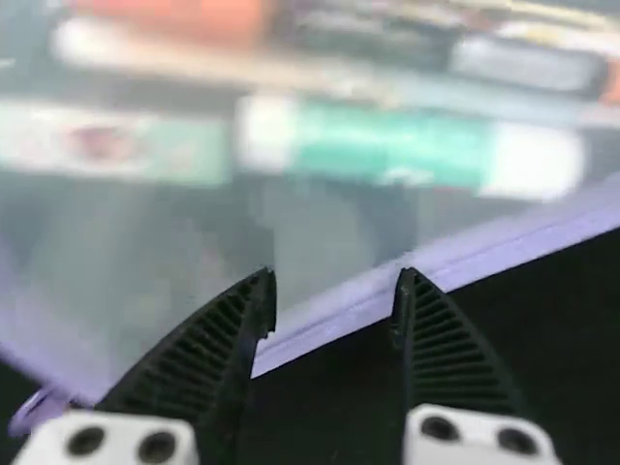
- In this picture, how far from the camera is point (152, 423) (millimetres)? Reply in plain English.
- In this image, the depth of point (152, 423) is roughly 78 millimeters.
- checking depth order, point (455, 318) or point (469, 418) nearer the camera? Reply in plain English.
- The nearer to the camera, of point (455, 318) and point (469, 418), is point (469, 418).
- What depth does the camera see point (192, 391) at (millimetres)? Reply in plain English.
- In camera coordinates, point (192, 391) has a depth of 90 millimeters.
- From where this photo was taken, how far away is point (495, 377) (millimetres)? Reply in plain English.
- Seen from the camera, point (495, 377) lies at a depth of 90 millimeters.
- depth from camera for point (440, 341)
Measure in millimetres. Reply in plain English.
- Point (440, 341) is at a depth of 100 millimeters.
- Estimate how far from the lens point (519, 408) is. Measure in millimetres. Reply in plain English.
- The distance between the camera and point (519, 408) comes out to 83 millimeters.
